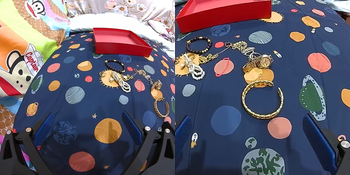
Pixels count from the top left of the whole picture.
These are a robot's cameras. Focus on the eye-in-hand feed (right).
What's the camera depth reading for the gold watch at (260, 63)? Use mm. Approximately 219mm
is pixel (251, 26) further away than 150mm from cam Yep
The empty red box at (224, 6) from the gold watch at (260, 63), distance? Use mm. Approximately 177mm
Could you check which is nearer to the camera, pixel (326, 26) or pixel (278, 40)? Pixel (278, 40)
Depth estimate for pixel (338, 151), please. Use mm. Approximately 69mm
